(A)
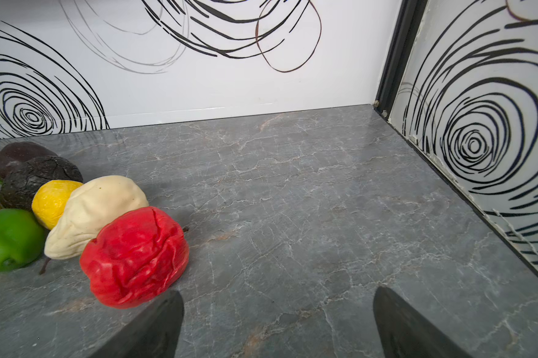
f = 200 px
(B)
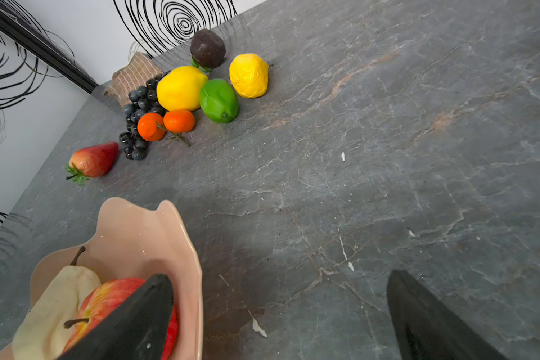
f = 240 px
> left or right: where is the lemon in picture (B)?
Left.
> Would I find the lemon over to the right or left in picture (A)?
Left.
